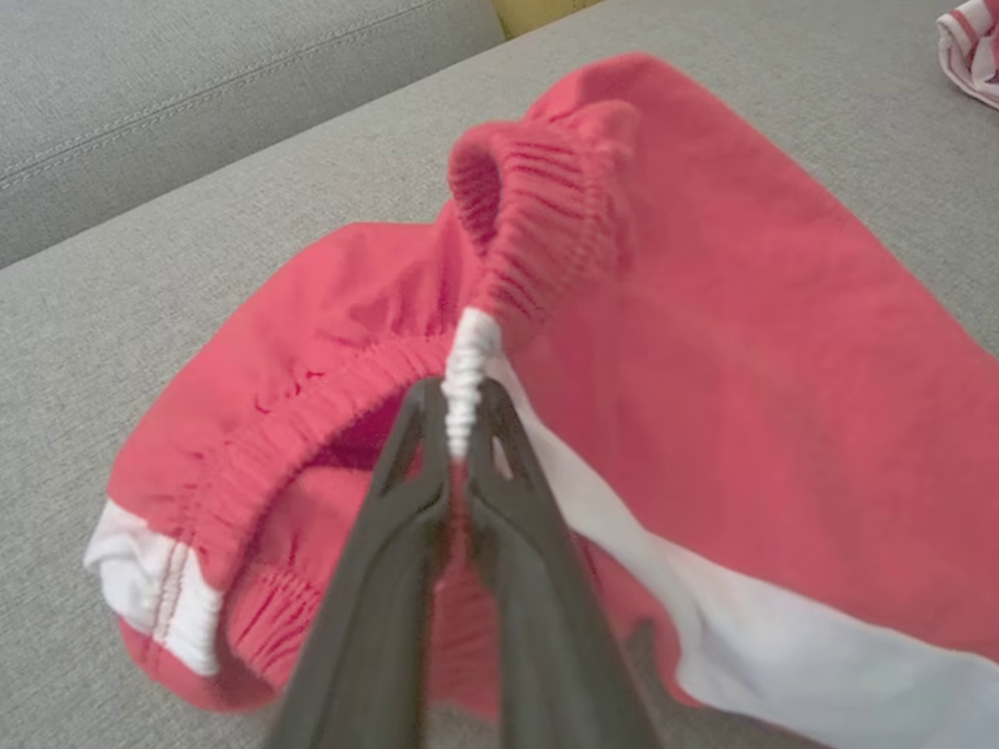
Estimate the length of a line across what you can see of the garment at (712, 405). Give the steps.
True span ≈ 12.9 cm
Endpoints: (684, 699), (740, 119)
Span in the image = √((740 − 684)² + (699 − 119)²) = 583 px
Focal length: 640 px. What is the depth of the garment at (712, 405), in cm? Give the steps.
Depth = focal length × true span / span in the image = 640 × 12.9 / 583 = 14.2 cm
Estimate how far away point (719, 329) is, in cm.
15.3
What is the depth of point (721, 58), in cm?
34.0
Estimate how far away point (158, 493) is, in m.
0.132
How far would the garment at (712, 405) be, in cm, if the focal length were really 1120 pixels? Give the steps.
Depth = focal length × true span / span in the image = 1120 × 12.9 / 583 = 24.8 cm
